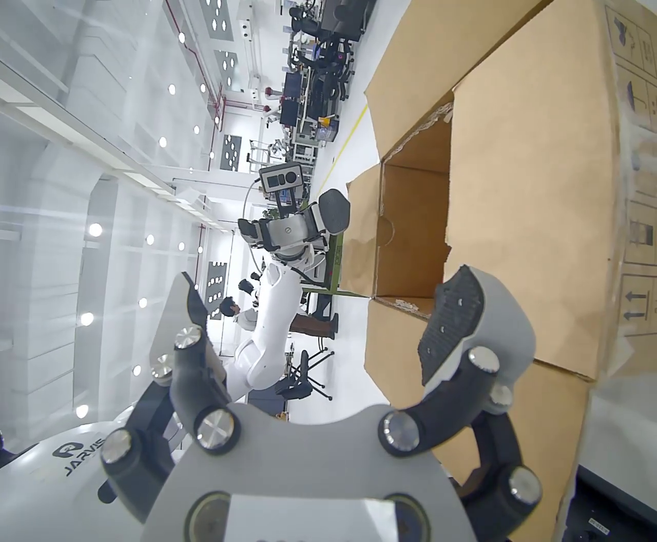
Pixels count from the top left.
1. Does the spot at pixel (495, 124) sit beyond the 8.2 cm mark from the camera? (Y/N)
Y
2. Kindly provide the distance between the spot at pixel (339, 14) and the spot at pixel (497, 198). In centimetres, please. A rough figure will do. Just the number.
450
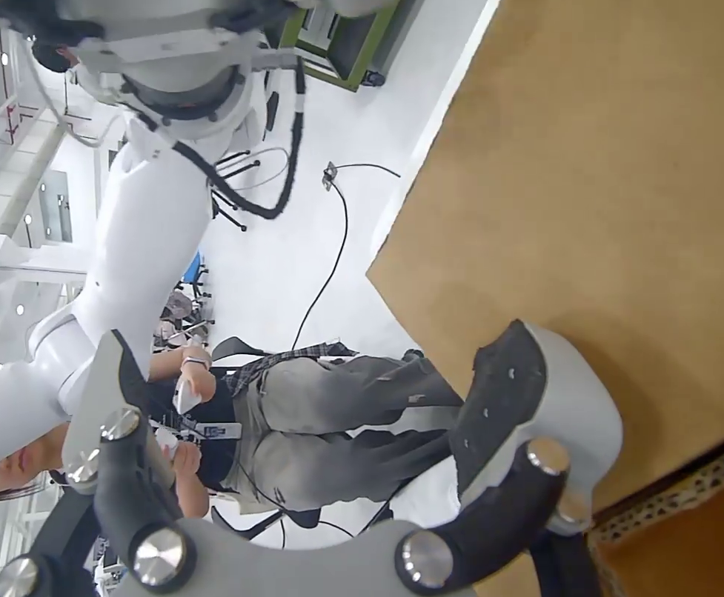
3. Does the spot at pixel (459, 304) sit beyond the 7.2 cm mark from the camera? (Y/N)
Y
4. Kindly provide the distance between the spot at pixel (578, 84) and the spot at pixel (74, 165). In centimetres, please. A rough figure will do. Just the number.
653
